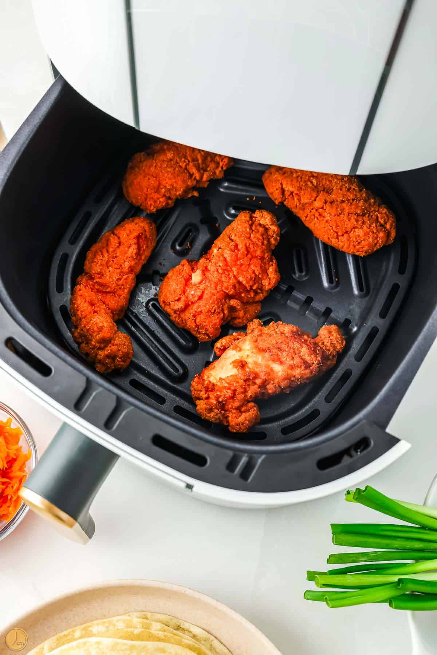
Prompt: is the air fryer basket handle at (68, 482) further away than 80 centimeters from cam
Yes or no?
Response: No

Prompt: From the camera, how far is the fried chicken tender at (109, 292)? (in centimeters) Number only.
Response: 65.4

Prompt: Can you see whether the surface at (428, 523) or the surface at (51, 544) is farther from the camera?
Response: surface at (51, 544)

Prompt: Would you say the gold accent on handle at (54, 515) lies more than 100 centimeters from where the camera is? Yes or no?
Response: No

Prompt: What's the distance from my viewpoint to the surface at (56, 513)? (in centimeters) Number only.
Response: 52.6

